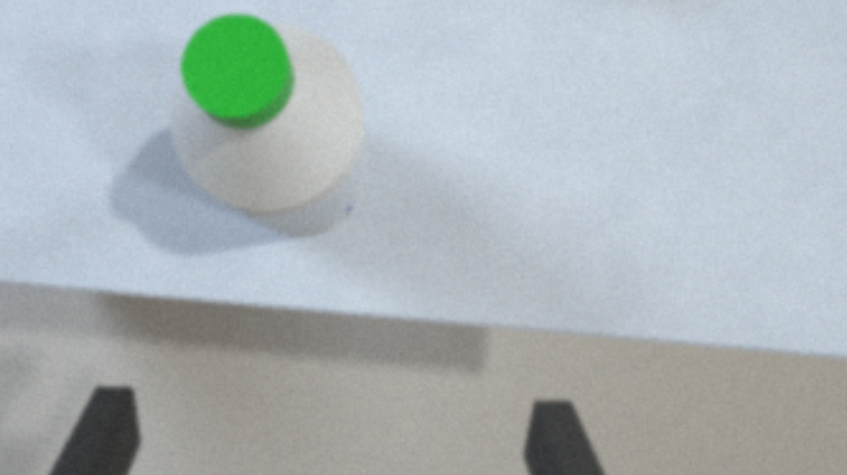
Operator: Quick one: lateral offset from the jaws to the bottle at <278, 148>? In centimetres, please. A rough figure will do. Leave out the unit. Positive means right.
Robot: -2
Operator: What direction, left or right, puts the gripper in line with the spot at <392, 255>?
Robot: right
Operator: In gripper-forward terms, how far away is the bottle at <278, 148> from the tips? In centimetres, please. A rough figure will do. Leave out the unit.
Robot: 11
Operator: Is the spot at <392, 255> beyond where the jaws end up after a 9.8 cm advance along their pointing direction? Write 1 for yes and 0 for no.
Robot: 1
